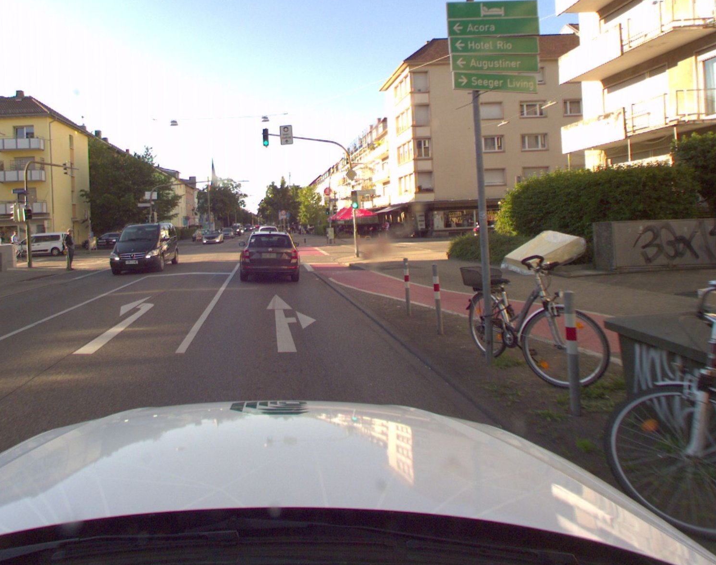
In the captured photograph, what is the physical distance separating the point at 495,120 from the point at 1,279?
1487 inches

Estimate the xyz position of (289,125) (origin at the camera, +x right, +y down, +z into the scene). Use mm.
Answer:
(-3353, -7382, 21488)

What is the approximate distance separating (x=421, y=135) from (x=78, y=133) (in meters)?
33.6

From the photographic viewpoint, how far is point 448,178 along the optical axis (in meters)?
40.5

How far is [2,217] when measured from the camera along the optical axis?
35368 mm

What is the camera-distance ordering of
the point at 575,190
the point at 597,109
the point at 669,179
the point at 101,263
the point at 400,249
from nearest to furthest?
the point at 669,179, the point at 575,190, the point at 597,109, the point at 101,263, the point at 400,249

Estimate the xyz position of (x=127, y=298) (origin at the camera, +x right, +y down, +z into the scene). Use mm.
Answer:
(-5180, 400, 9808)

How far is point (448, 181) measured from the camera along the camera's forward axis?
40489mm

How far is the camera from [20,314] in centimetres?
819

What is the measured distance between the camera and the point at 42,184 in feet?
117

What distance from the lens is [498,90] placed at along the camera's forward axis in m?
5.36

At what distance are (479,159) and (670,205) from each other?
28.8 metres

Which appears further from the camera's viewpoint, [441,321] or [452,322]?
[452,322]

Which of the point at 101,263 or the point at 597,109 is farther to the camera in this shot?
the point at 101,263

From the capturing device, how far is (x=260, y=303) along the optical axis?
30.5ft

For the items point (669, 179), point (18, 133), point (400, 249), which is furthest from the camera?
point (18, 133)

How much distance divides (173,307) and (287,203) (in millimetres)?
50469

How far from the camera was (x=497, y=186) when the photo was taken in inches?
1630

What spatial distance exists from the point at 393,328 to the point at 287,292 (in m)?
4.65

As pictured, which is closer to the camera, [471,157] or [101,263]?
[101,263]

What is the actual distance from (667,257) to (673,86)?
329 inches

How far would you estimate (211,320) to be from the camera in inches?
296

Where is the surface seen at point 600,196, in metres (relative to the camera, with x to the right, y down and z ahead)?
(6.43, -2.41, 14.31)
